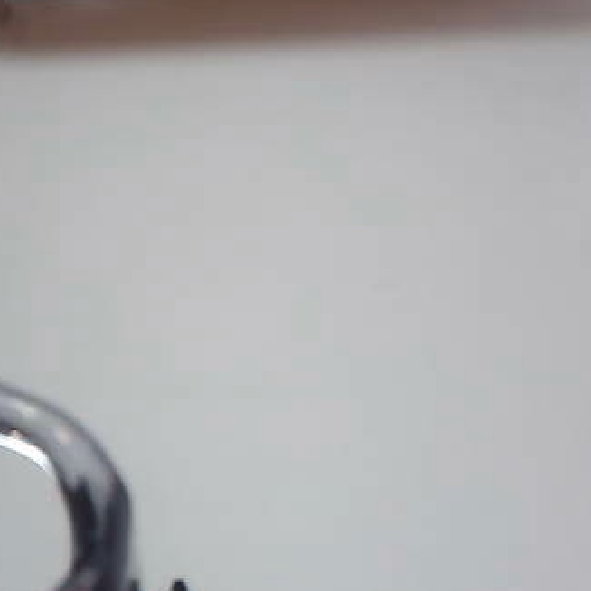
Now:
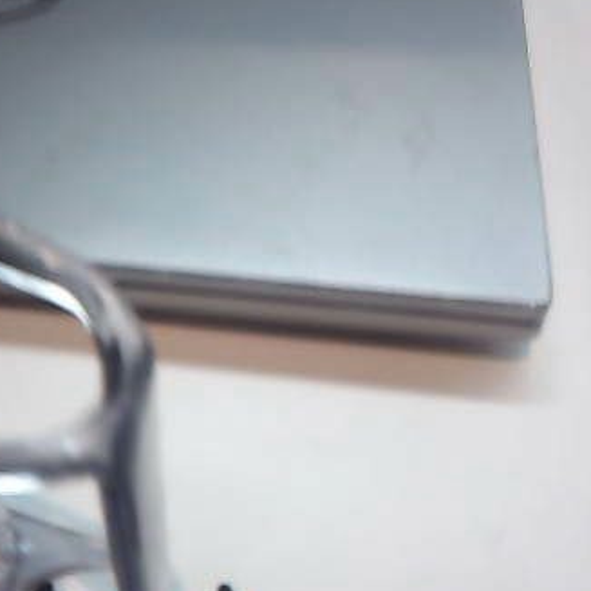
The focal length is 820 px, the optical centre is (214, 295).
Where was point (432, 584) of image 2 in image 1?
out of view
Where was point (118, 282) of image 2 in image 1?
out of view
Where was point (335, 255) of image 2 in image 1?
out of view
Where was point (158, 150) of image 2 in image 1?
out of view
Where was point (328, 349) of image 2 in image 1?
out of view
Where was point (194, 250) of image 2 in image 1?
out of view
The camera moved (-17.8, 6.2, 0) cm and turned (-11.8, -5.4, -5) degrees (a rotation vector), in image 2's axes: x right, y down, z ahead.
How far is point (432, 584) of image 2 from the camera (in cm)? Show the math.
Match in image 1: out of view, so can't triangulate
Depth ≈ 15.7 cm
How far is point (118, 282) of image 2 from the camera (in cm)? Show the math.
Match in image 1: out of view, so can't triangulate
Depth ≈ 19.1 cm
